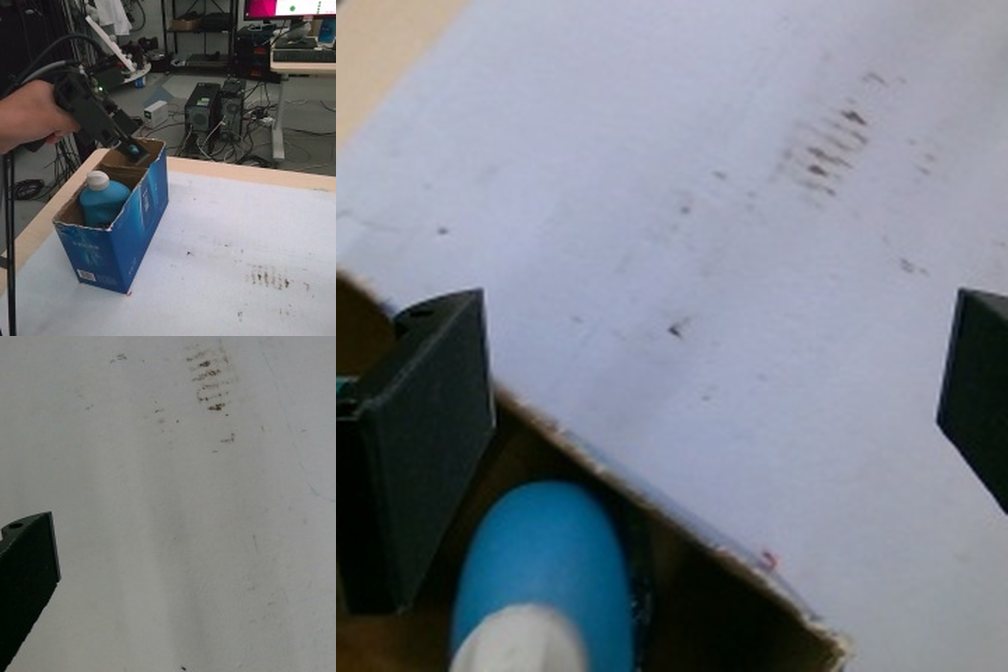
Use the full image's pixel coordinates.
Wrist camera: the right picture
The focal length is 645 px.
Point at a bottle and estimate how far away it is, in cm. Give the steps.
Position in the image: (544, 554)
Edge pixels: (461, 575), (627, 575)
Apparent size = 627 - 461 = 166 px
Real size: about 4.7 cm
Depth = focal length * real size / apparent size = 645 * 4.7 / 166 = 18.3 cm
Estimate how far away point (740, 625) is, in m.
0.33
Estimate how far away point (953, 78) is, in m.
0.42
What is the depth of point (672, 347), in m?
0.37
